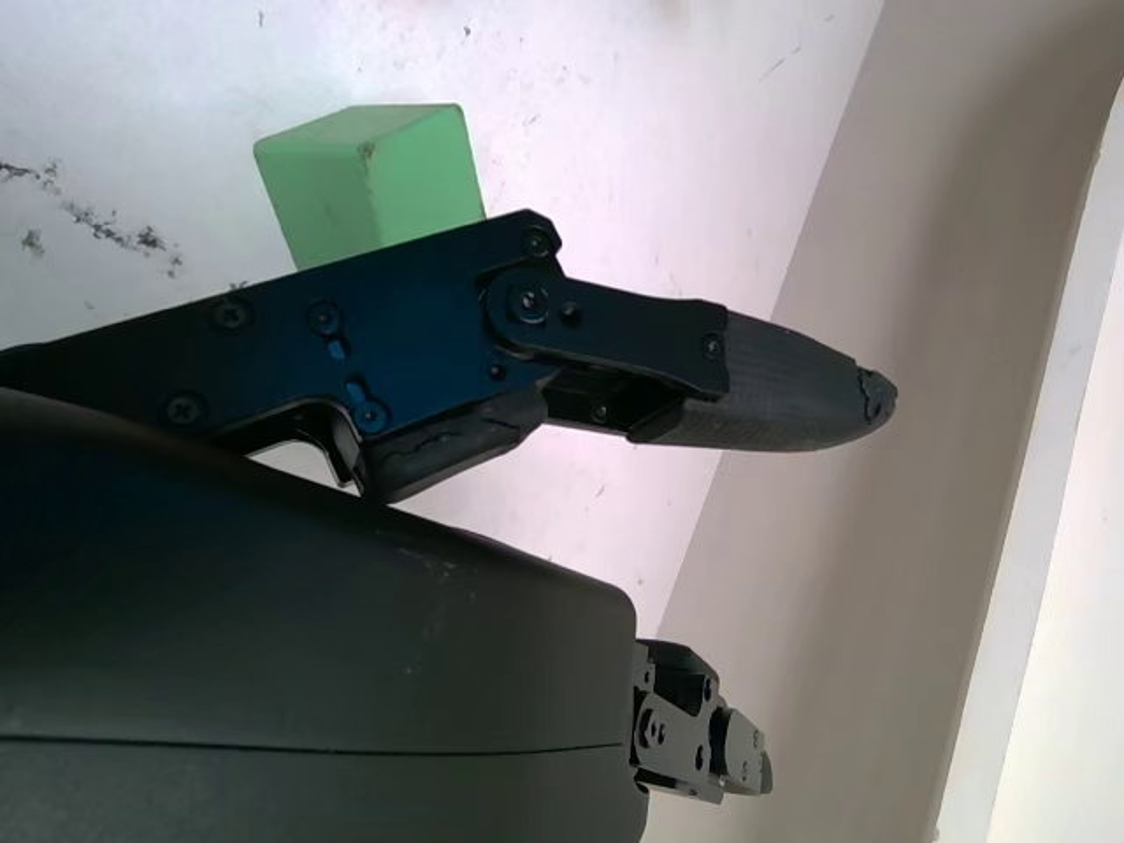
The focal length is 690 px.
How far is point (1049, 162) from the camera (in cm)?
84.3
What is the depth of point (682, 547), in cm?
66.8
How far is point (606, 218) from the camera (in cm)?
41.3
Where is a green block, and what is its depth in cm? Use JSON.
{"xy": [360, 180], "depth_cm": 19.7}
